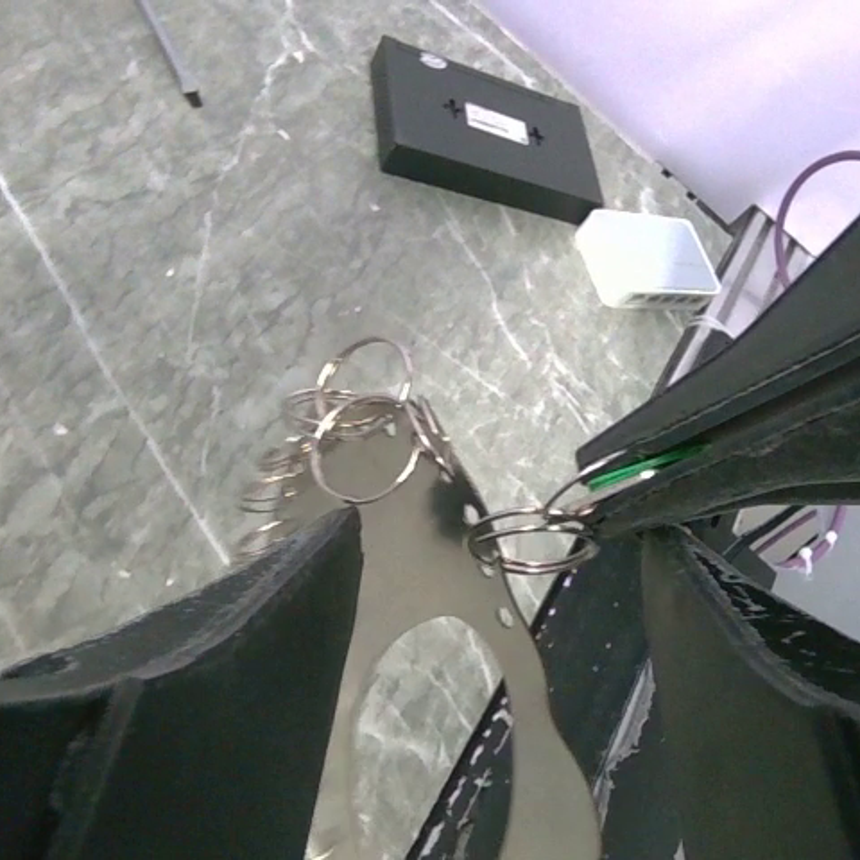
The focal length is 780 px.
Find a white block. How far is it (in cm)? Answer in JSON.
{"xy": [647, 258], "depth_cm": 55.4}
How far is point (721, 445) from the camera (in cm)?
10.8
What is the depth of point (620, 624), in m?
0.422
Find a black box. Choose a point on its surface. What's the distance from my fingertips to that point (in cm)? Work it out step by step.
Where the fingertips would meet: pixel (500, 526), depth ≈ 14.9 cm
Black box: pixel (488, 129), depth ≈ 51.9 cm
Ahead = object depth − fingertip depth = 51.9 − 14.9 = 37.0 cm
Right of the fingertips ≈ -2.3 cm
Down from the fingertips ≈ -22.3 cm
Straight-line distance = √(ahead² + right² + down²) = √(37.0² + (-2.3)² + (-22.3)²) = 43.3 cm
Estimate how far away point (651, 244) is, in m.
0.562
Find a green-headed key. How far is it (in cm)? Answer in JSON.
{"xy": [642, 464], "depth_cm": 11.9}
